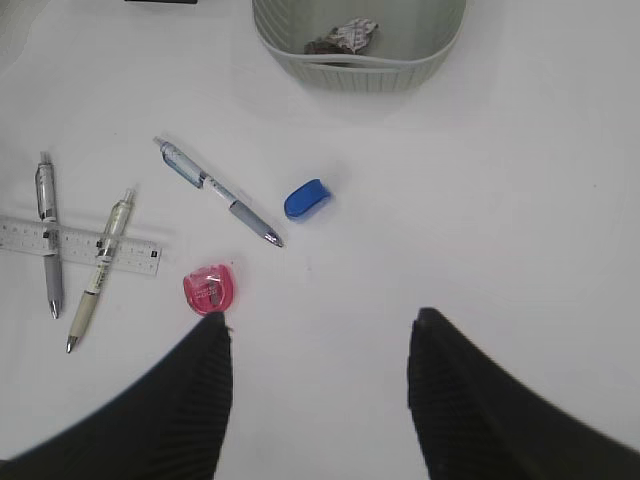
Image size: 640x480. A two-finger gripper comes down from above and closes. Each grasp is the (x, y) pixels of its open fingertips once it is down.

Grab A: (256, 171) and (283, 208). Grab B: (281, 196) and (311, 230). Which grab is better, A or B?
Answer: B

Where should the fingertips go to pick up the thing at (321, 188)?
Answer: [[293, 184], [321, 222]]

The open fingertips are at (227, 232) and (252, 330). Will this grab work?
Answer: No

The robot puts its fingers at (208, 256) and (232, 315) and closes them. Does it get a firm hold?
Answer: Yes

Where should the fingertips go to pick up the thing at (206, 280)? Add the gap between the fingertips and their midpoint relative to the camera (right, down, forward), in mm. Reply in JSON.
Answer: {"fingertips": [[163, 298], [258, 284]], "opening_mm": 84, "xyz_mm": [-95, 60, 420]}

